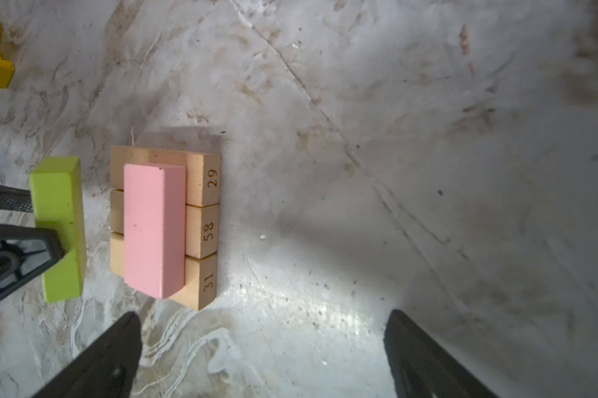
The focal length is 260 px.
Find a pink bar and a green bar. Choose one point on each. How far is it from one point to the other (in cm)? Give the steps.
Pink bar: pixel (153, 183), depth ~ 12.3 cm
Green bar: pixel (57, 174), depth ~ 11.2 cm
Gap in the image plane ~ 3.7 cm
Depth gap = 12.3 - 11.2 = 1.1 cm
Distance = sqrt(gap in the image plane**2 + depth gap**2) = sqrt(3.7**2 + 1.1**2) = 3.9 cm
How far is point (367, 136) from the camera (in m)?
0.105
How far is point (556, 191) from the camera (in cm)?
8.0
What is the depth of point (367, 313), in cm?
10.9
